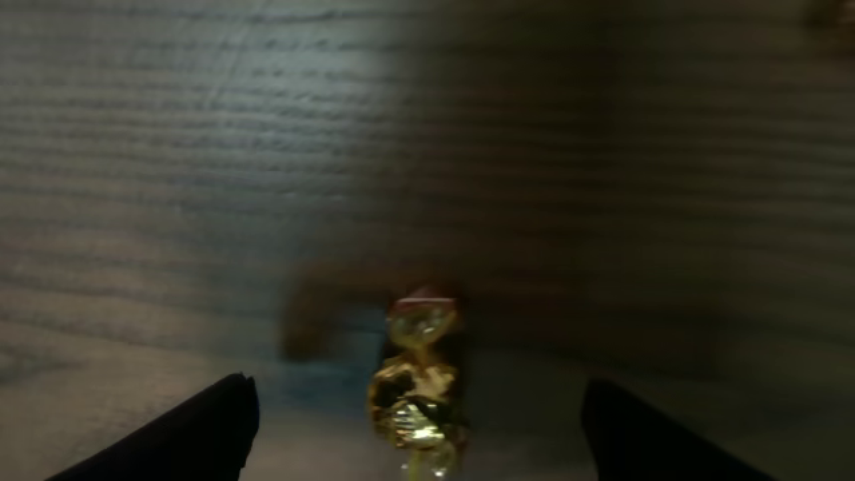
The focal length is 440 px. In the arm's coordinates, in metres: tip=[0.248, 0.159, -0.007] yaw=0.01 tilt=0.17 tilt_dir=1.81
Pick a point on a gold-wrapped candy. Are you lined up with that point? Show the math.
Gold-wrapped candy: pixel (422, 388)
Spot straight below the gripper: (426, 379)
Offset right in the picture ≈ 0.000 m
Offset up in the picture ≈ 0.001 m
Picture right, in the arm's axes = (cos(yaw), sin(yaw)) = (cos(0.01), sin(0.01)) = (1.000, 0.010)
Picture up, in the arm's axes = (-sin(yaw), cos(yaw)) = (-0.010, 1.000)
Move = offset right * picture right + offset up * picture up = 0.000 * (1.000, 0.010) + 0.001 * (-0.010, 1.000) = (0.000, 0.001) m
New position = tip + move = (0.248, 0.159) + (0.000, 0.001) = (0.248, 0.160) m
Length of the move = sqrt(0.000^2 + 0.001^2) = 0.001 m
Lined up (within 0.02 m)? 0.001 < 0.02, so yes
